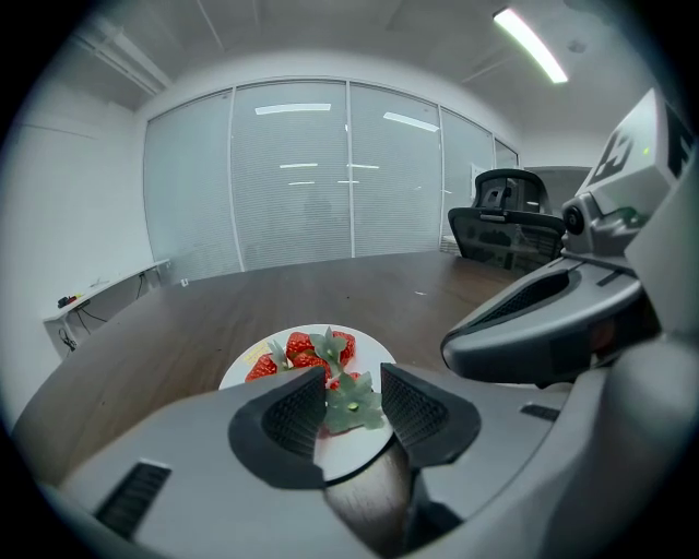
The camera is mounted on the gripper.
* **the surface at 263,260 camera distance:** 143.2cm
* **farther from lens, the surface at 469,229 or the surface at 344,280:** the surface at 469,229
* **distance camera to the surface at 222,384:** 10.6cm
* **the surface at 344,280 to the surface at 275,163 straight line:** 144.0cm
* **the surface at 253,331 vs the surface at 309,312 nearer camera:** the surface at 253,331
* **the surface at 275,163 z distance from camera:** 117.7cm
